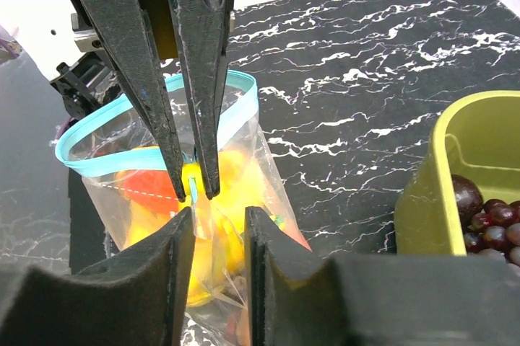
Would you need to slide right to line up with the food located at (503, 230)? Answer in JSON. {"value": true}
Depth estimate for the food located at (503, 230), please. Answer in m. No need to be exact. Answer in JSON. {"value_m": 0.29}
